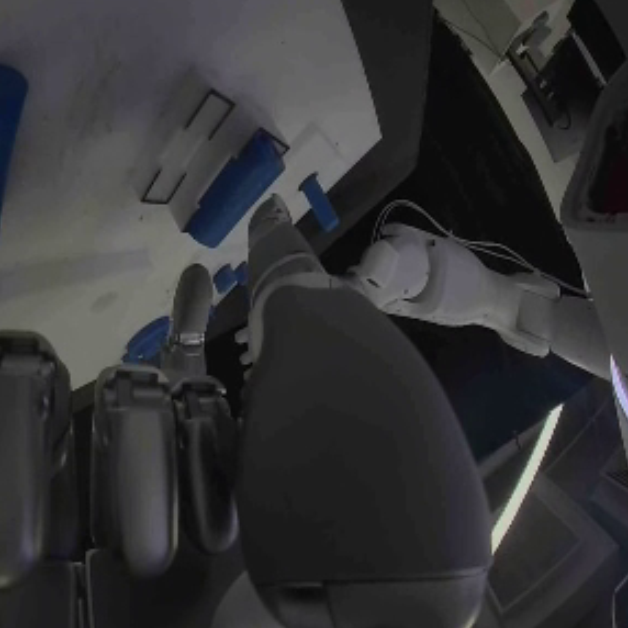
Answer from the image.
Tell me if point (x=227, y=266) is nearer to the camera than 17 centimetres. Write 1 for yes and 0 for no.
0
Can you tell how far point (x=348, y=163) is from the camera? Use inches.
13.3 inches
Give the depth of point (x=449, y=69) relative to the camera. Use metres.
1.090 metres
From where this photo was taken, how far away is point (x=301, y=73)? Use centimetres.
15.6 centimetres
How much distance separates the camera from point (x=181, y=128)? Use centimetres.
11.3 centimetres
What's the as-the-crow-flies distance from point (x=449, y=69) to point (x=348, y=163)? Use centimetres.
116.8 centimetres
